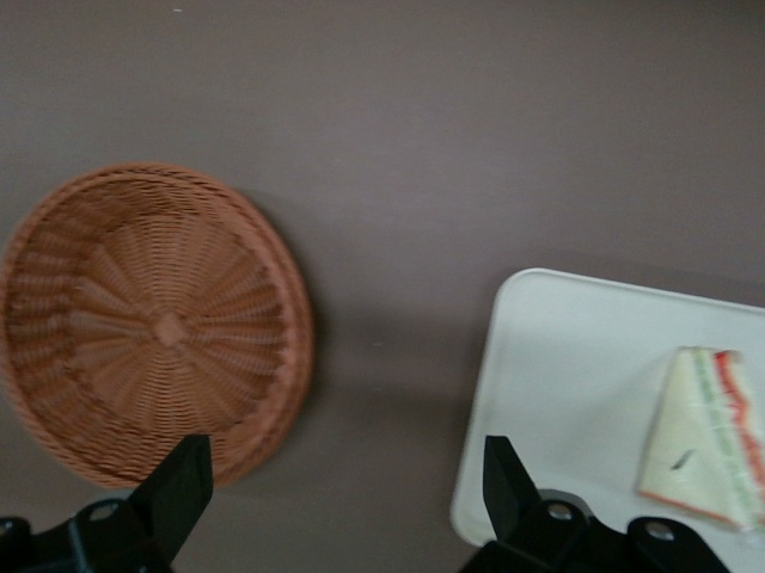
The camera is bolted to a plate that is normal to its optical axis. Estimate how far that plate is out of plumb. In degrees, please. 82
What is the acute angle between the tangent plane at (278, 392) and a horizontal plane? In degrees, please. 57
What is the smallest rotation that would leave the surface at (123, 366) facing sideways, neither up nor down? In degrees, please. 88
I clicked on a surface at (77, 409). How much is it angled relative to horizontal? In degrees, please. 52
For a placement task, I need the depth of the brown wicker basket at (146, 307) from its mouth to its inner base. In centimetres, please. 4.3
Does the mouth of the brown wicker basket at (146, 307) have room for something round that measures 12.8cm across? Yep.
